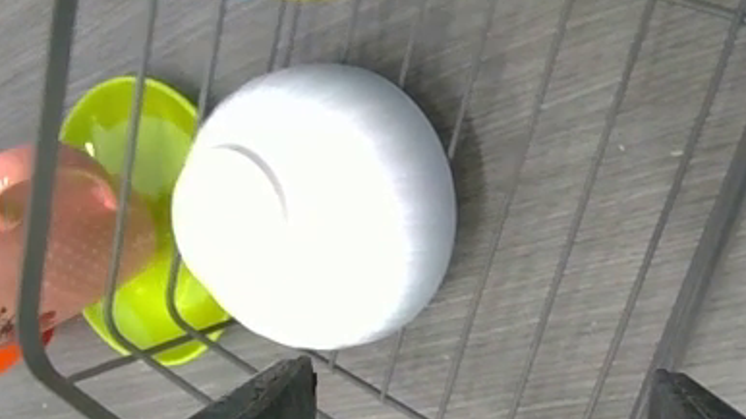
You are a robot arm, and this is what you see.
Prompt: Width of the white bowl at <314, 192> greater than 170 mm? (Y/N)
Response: N.

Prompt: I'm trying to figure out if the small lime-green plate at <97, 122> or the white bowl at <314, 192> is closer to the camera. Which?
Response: white bowl

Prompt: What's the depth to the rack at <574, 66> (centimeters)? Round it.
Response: 32

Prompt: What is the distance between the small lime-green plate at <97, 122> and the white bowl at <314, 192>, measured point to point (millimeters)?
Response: 220

